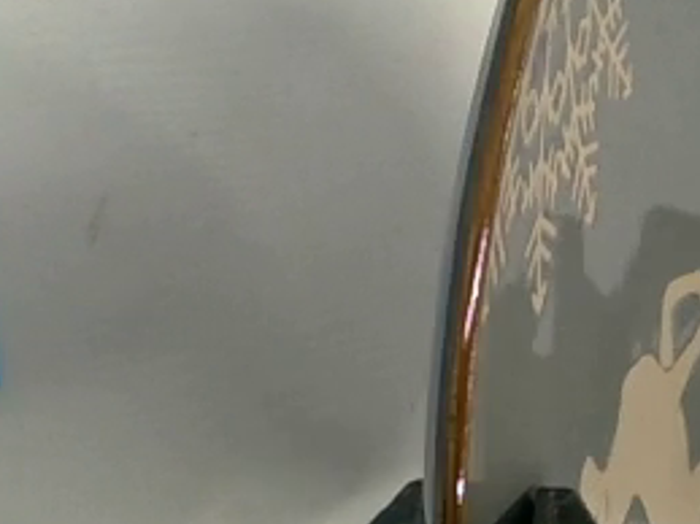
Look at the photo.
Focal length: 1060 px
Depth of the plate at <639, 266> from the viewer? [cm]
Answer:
Roughly 16.8 cm from the viewpoint.
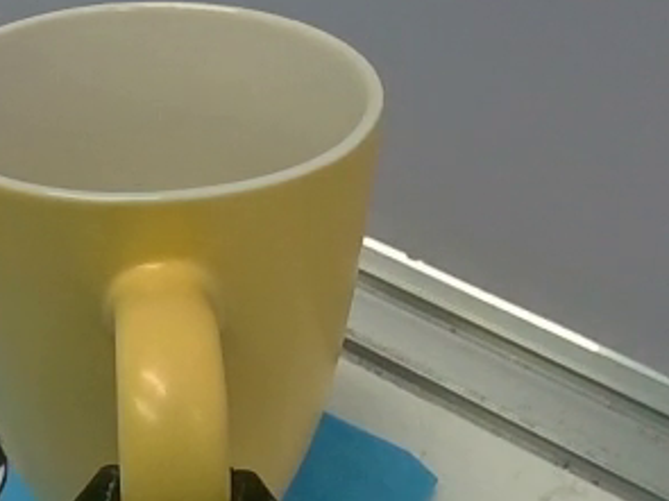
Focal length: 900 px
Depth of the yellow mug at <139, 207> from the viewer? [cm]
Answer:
Roughly 12.2 cm from the viewpoint.
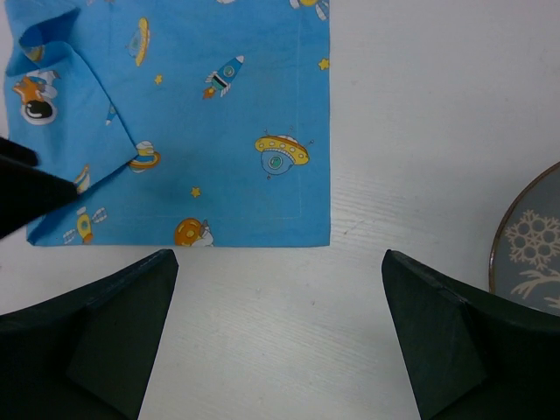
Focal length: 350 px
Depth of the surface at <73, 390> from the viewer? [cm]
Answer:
Roughly 7.8 cm from the viewpoint.
